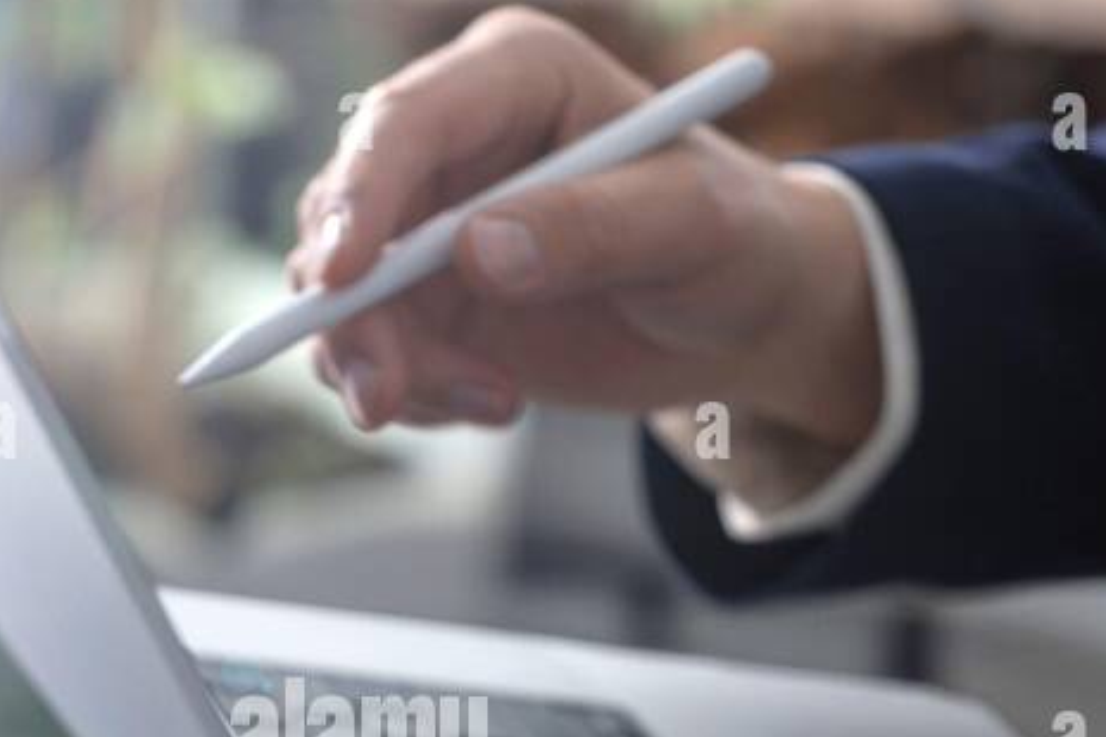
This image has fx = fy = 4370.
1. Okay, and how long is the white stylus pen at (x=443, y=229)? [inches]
At full length, the white stylus pen at (x=443, y=229) measures close to 6.3 in.
